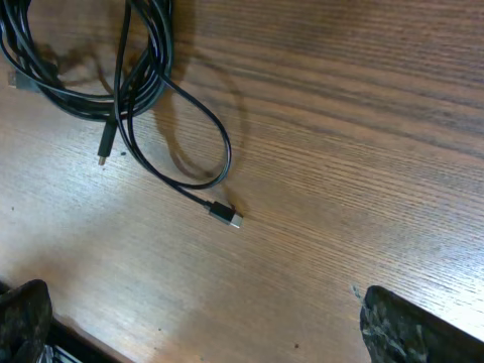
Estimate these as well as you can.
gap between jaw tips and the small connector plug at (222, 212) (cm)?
12.7 cm
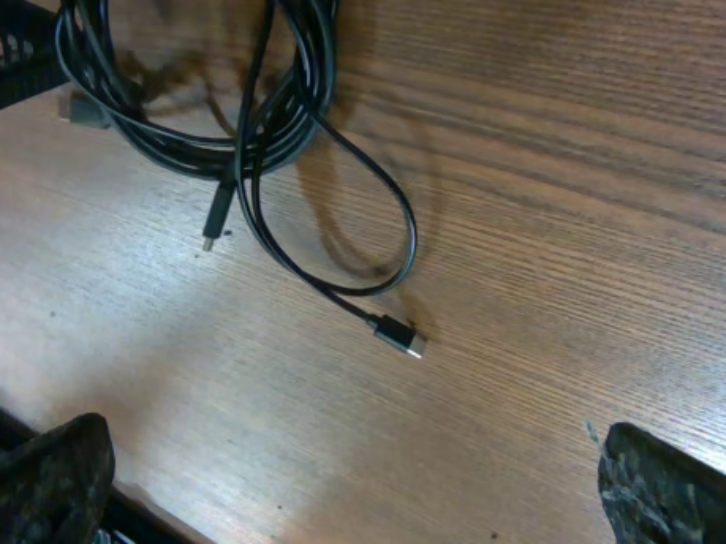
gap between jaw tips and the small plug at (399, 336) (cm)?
12.8 cm
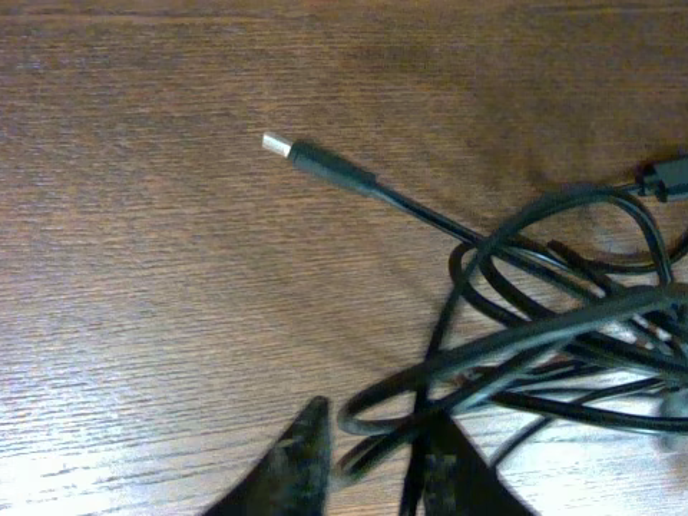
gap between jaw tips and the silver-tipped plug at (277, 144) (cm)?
8.8 cm
